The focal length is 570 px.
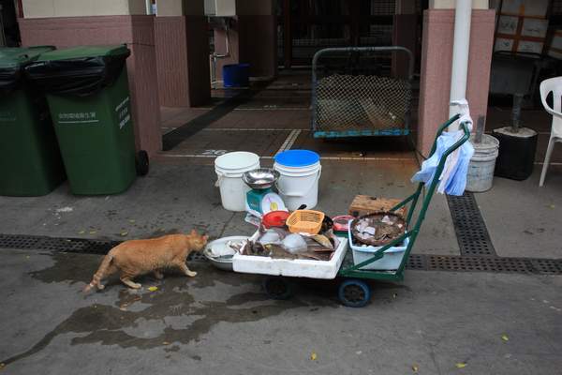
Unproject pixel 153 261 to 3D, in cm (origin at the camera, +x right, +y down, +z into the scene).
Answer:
(-98, 56, 433)

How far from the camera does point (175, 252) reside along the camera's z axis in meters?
4.42

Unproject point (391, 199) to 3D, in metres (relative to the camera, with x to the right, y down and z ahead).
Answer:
(1.13, 0.12, 5.80)

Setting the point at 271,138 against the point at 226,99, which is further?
the point at 226,99

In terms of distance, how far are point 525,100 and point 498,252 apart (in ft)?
21.6

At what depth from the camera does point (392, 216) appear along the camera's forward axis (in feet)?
14.3

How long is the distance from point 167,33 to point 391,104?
5.72m

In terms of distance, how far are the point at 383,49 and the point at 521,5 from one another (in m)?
4.80

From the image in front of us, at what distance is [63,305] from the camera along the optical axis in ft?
13.8

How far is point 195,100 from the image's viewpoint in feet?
38.8

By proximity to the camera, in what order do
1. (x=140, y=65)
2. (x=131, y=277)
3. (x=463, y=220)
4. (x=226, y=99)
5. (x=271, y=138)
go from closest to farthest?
(x=131, y=277) < (x=463, y=220) < (x=140, y=65) < (x=271, y=138) < (x=226, y=99)

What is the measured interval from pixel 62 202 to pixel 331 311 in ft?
11.8

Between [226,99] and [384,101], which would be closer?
[384,101]

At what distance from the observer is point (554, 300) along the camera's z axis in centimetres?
408

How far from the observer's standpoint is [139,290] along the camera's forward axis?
4.38 metres

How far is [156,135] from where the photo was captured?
7922mm

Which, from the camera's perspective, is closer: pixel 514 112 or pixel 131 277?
pixel 131 277

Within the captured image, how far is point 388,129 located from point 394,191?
1251mm

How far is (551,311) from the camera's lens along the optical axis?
12.9 ft

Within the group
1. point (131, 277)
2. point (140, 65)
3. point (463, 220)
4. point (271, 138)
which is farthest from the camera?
point (271, 138)

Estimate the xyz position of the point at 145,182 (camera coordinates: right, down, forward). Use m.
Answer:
(-1.63, -0.06, 6.81)

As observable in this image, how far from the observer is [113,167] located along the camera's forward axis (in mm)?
6238

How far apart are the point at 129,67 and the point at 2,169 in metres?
1.89
